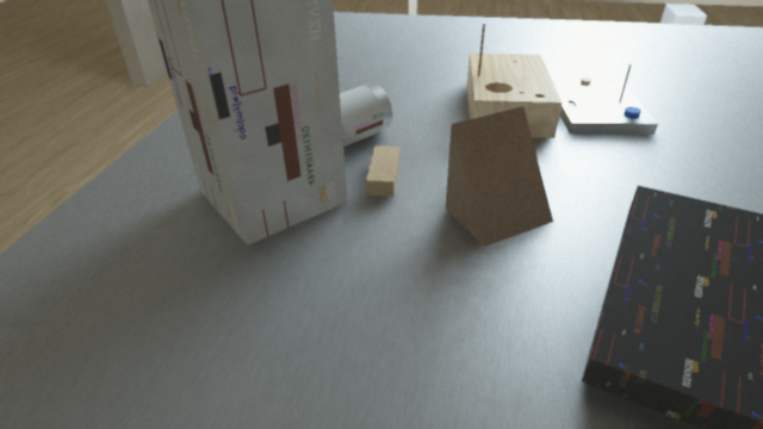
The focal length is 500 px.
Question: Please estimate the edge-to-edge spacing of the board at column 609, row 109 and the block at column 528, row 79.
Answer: About 1.3 cm.

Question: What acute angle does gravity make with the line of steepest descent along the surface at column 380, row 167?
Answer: About 90 deg.

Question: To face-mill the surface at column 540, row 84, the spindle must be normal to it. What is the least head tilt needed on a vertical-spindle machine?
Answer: About 0 deg.

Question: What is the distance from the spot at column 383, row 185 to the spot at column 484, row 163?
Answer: About 11.1 cm.

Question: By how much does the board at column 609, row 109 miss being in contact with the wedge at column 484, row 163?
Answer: About 15.8 cm.

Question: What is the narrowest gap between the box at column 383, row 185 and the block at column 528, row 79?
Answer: About 11.2 cm.

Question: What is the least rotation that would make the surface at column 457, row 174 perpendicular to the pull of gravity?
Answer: About 90 deg.

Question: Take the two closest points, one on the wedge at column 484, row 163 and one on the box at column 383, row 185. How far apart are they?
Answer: About 5.6 cm.

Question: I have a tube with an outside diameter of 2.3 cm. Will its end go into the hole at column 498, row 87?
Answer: Yes.

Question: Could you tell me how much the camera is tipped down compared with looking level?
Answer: About 36 deg.

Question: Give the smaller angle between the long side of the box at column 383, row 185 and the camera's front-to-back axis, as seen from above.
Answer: About 7 deg.

